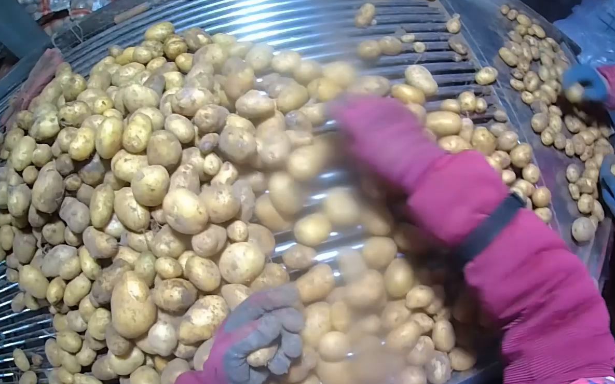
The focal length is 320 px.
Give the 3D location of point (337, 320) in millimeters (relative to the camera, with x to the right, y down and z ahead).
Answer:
(38, 172, 402)

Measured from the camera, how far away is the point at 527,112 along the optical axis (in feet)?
1.830

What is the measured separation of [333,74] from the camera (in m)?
0.532

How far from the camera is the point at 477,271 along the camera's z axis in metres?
0.265

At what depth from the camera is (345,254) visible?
18.03 inches

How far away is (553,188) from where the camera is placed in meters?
0.538

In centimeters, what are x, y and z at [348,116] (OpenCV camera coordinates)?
(4.6, -8.9, 36.5)

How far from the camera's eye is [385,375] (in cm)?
38.8

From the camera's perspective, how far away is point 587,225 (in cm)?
43.9

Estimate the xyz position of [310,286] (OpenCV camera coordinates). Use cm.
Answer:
(0.3, 12.6, 41.6)

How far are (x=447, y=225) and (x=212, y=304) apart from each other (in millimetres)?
300

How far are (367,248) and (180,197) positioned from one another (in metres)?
0.266

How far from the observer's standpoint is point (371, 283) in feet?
1.267

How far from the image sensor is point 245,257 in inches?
15.79
